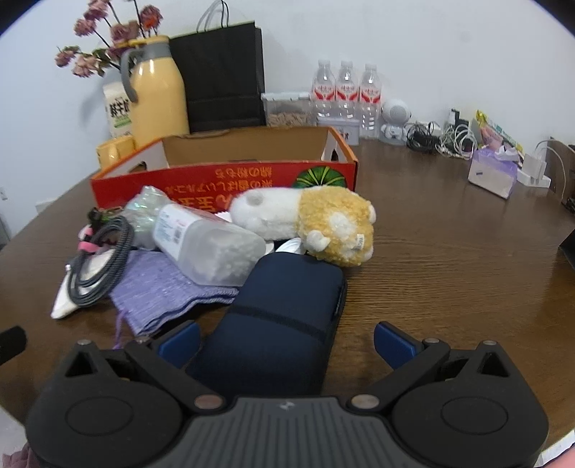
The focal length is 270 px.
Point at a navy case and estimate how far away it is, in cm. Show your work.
Location: (280, 320)
Endpoints: (224, 315), (332, 343)
Apparent span = √((332 − 224)² + (343 − 315)²) = 112 px
Physical span ≈ 6.8 cm
Distance = focal length × physical span ÷ apparent span = 270 × 6.8 ÷ 112 = 16.4 cm
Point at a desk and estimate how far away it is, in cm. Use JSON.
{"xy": [449, 259], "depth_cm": 24.1}
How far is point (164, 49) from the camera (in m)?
0.41
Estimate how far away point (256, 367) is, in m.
0.13
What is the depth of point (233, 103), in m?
0.57
